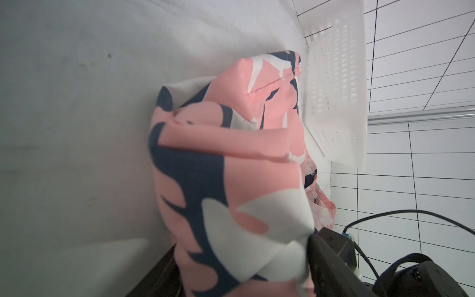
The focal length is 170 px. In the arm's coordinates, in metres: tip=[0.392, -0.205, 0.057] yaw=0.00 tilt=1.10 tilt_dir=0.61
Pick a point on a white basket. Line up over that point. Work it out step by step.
White basket: at (334, 89)
Spot straight below the gripper: (194, 228)
Error right in the image ≈ 0.251 m
Error up in the image ≈ 0.159 m
Image right, in the arm's axes = (cos(yaw), sin(yaw)) = (cos(0.00), sin(0.00)) = (1.000, 0.000)
Image up, in the arm's axes = (-sin(yaw), cos(yaw)) = (0.000, 1.000)
Move = error right × image right + error up × image up = 0.251 × (1.000, 0.000) + 0.159 × (0.000, 1.000) = (0.251, 0.159) m
Target = tip + move = (0.392, -0.205) + (0.251, 0.159) = (0.643, -0.046) m
Distance to move = √(0.251² + 0.159²) = 0.297 m
Already lined up (within 0.02 m)? 0.297 ≥ 0.02, so no
